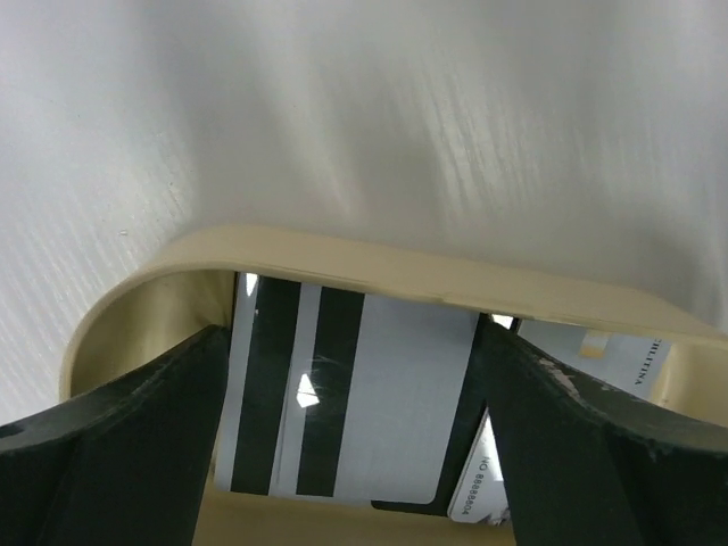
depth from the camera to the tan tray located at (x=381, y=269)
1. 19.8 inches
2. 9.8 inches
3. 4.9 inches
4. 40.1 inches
3
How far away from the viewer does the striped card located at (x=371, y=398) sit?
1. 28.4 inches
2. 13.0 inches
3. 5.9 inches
3
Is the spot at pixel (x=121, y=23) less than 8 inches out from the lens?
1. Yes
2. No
1
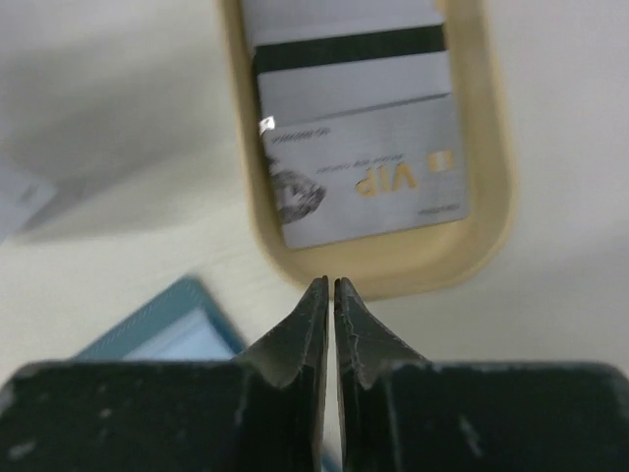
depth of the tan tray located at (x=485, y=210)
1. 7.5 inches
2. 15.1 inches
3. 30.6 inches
1
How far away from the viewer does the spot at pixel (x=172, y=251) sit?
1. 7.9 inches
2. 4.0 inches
1
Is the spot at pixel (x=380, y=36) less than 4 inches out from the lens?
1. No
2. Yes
1
